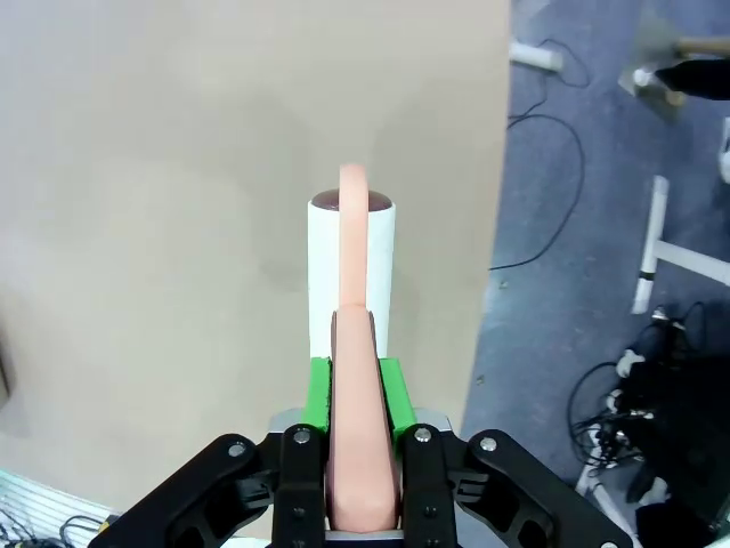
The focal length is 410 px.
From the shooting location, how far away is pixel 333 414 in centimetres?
12.9

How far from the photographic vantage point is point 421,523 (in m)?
0.085

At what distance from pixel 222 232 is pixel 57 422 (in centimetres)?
30.9

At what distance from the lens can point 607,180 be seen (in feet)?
3.749

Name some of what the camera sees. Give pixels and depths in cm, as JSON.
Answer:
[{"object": "lint roller", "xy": [351, 275], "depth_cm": 18.1}]

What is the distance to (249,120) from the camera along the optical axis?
29.0 centimetres

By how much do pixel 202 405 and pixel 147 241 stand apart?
0.155 metres

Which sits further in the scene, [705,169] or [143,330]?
[705,169]

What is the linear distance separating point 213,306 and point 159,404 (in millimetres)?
121

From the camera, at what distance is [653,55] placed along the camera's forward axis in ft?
3.379

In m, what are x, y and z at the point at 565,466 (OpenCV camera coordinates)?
(0.799, 0.743, 1.415)

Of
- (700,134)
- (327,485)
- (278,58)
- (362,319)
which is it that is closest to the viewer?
(327,485)

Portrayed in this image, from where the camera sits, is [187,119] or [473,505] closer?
[473,505]

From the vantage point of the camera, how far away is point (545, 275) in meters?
1.214

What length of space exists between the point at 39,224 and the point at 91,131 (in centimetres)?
10.6

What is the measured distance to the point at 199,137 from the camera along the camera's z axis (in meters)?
0.291

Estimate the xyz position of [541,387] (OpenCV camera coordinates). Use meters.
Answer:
(0.604, 0.367, 1.311)

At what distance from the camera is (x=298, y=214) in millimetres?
309
